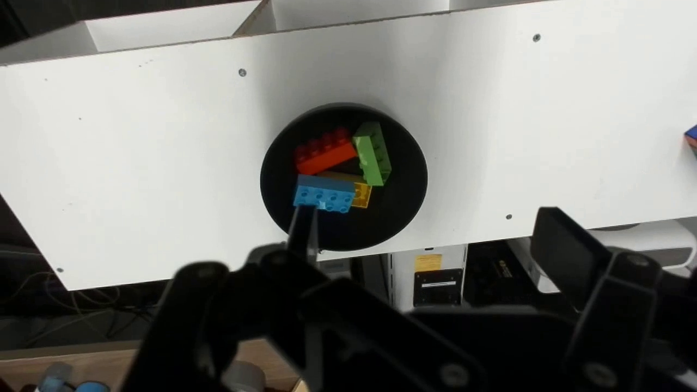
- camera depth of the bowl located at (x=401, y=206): 0.461 meters
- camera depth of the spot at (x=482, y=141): 0.495 meters
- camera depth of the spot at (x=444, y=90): 0.458 meters
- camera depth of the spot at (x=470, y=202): 0.541 meters
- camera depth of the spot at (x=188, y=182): 0.465 meters
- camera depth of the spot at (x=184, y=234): 0.502 meters
